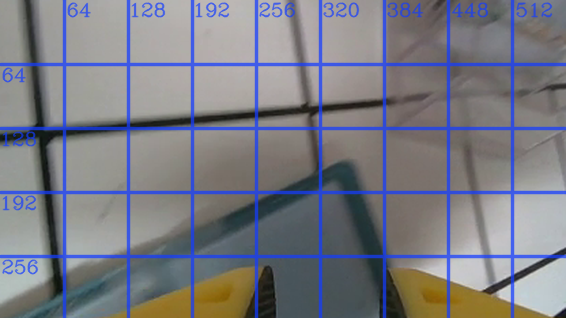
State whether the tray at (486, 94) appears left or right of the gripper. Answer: right
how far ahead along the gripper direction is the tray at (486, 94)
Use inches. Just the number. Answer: 7.9
